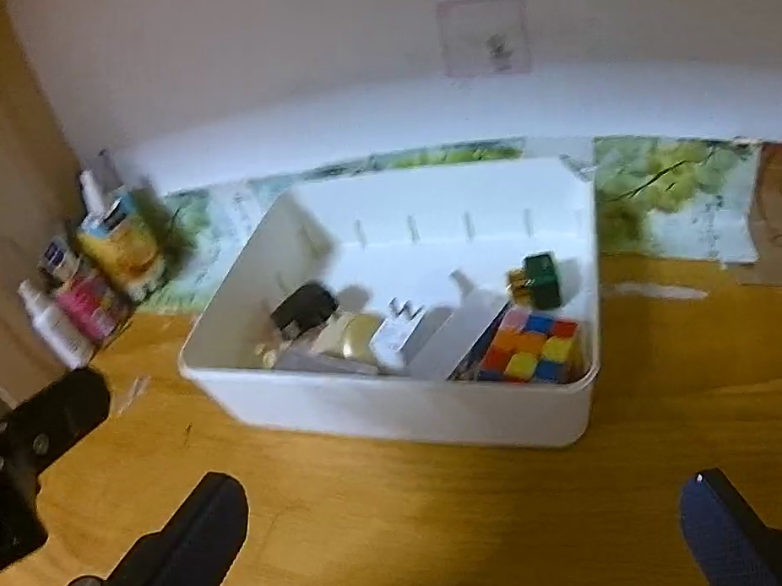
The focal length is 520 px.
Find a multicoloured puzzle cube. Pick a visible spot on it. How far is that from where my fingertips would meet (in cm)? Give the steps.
Where the fingertips would meet: pixel (470, 468), depth ≈ 12.9 cm
Multicoloured puzzle cube: pixel (534, 347), depth ≈ 35.2 cm
Ahead = object depth - fingertip depth = 35.2 - 12.9 = 22.3 cm
Right of the fingertips ≈ 4.5 cm
Down from the fingertips ≈ -2.1 cm
Straight-line distance = √(ahead² + right² + down²) = √(22.3² + 4.5² + (-2.1)²) = 22.8 cm
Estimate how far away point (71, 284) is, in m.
0.491
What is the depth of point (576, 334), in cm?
35.4
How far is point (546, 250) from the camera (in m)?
0.499
